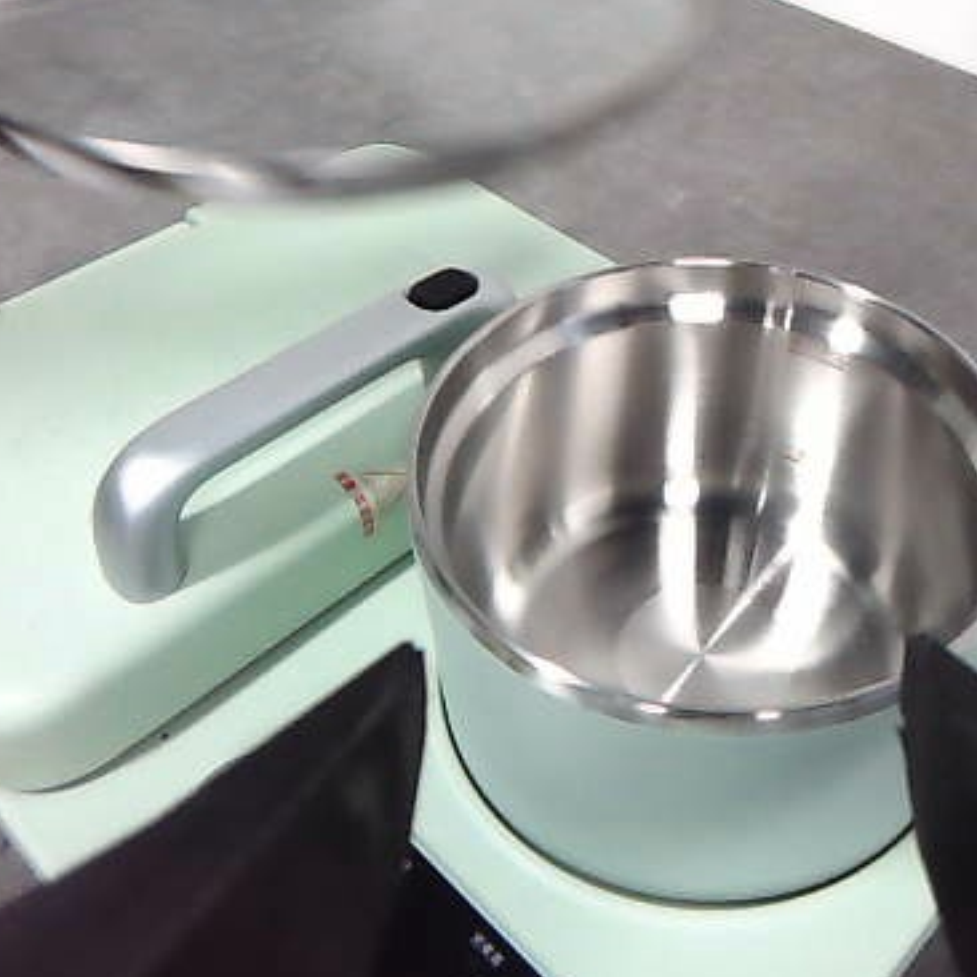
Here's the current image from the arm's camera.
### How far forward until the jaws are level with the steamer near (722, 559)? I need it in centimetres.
22.1 centimetres

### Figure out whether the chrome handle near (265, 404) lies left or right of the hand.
left

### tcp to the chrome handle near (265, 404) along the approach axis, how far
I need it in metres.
0.206 metres

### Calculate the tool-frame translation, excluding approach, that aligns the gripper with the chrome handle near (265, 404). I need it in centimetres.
left by 11.0 centimetres, down by 5.2 centimetres

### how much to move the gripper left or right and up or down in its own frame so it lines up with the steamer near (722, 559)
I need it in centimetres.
right by 1.8 centimetres, down by 11.0 centimetres

